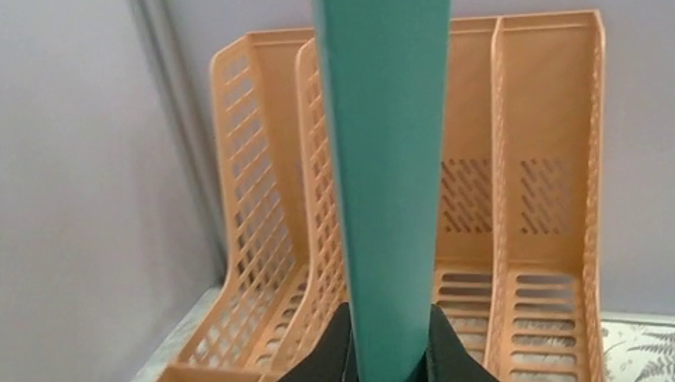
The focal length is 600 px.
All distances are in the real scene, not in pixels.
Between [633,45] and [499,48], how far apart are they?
128 millimetres

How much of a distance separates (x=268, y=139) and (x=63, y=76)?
0.186 metres

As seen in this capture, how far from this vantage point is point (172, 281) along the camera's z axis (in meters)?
0.682

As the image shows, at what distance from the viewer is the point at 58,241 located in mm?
541

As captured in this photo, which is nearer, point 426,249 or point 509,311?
point 426,249

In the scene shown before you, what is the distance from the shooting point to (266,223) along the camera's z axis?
630 millimetres

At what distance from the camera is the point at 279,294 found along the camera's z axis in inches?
25.39

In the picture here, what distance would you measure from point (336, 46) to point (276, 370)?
0.434m

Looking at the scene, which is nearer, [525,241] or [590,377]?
[590,377]

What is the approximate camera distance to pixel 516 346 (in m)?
0.536

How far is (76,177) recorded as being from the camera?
1.841 feet

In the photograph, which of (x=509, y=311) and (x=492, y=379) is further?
(x=509, y=311)

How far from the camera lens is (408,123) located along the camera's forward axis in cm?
6.8

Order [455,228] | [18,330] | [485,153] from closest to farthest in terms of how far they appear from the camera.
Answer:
1. [18,330]
2. [485,153]
3. [455,228]

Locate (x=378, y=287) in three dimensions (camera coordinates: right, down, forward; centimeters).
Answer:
(0.6, 1.3, 8.2)

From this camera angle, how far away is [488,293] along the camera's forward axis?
24.06 inches

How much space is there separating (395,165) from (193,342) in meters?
0.464

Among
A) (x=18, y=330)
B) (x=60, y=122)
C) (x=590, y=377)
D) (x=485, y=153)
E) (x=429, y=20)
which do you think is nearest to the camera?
(x=429, y=20)

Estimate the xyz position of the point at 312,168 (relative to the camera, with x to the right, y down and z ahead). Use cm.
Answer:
(-2.0, -1.9, 54.2)

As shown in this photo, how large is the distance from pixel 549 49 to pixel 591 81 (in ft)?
0.150

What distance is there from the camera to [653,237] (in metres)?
0.571

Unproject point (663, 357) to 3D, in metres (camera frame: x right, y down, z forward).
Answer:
(0.287, 0.146, 0.492)

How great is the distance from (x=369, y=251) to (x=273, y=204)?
1.884ft
